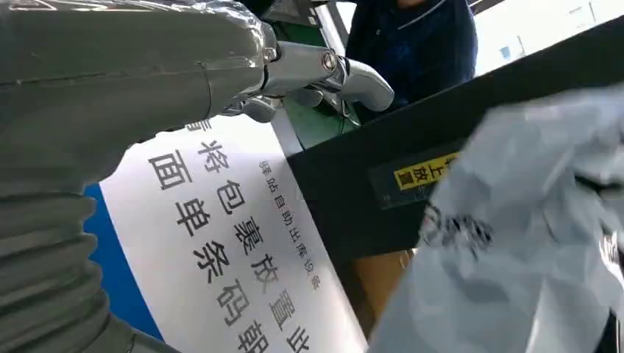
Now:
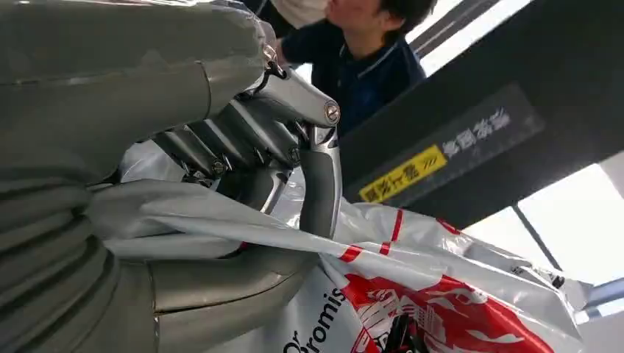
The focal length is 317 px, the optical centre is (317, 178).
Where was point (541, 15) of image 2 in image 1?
out of view
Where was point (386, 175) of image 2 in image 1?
[424, 163]
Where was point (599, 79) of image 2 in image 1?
out of view
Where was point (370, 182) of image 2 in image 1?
[408, 165]
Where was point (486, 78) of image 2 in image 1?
[570, 82]
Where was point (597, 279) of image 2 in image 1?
hidden
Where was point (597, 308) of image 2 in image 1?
hidden
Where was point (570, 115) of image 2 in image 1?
out of view
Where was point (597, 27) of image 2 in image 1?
out of view
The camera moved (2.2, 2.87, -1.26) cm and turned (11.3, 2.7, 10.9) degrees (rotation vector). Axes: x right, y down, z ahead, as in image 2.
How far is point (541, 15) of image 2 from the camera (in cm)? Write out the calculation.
In image 1: out of view, so can't triangulate
Estimated depth ≈ 24.8 cm
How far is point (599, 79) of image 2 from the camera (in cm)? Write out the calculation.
In image 1: out of view, so can't triangulate
Estimated depth ≈ 24.4 cm
